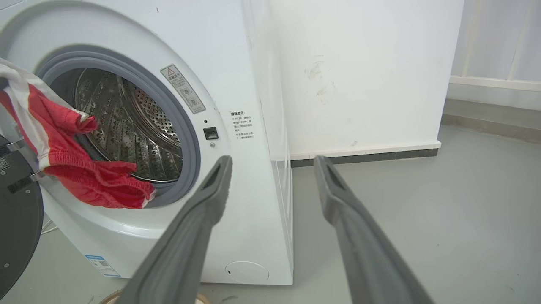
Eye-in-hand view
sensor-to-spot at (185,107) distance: 13.5 in
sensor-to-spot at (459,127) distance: 44.4 in
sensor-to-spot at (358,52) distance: 30.6 in
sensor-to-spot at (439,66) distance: 30.1 in
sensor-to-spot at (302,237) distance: 27.8 in
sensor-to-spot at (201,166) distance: 15.8 in
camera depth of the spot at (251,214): 16.7 in
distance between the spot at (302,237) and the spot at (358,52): 27.9 in
